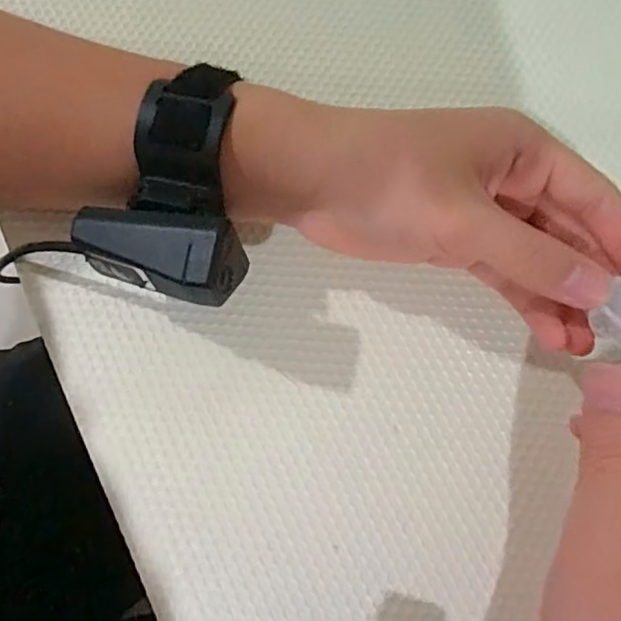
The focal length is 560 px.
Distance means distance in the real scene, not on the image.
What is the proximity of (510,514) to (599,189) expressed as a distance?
0.153 metres

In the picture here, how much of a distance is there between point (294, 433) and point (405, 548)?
72mm

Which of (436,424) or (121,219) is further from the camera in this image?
(436,424)

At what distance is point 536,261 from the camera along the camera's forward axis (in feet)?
0.678

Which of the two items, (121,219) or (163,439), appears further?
(163,439)

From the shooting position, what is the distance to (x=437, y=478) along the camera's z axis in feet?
0.903

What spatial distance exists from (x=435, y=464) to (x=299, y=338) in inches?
3.50

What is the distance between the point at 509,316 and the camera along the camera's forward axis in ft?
0.928

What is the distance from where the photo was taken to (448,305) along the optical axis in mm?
286

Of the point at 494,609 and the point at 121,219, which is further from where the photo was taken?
the point at 494,609

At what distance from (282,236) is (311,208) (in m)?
0.060

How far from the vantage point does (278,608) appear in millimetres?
268

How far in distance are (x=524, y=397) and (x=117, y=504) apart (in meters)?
0.200

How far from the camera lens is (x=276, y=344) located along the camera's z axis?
0.286 meters

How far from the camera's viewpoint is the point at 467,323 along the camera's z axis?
285mm

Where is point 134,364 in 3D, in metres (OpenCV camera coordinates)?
(-0.087, 0.026, 0.286)

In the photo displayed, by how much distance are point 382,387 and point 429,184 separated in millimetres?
115

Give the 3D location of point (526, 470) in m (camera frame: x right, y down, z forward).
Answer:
(0.102, 0.075, 0.274)

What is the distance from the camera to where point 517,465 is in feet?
0.899

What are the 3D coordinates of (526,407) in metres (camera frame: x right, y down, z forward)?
(0.105, 0.047, 0.278)

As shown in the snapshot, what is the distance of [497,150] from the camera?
22.1cm
